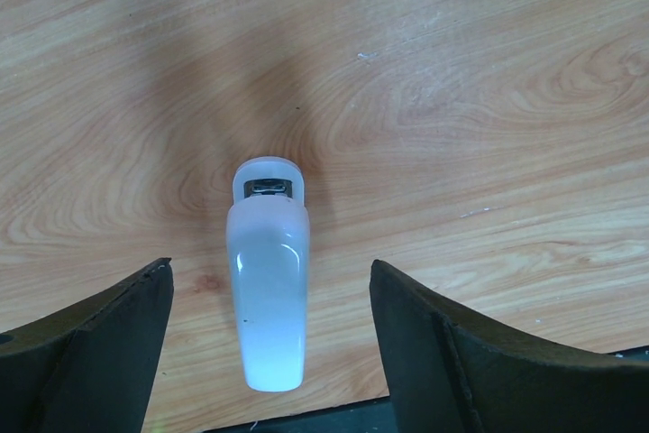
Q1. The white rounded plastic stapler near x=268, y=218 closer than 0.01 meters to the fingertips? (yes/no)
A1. no

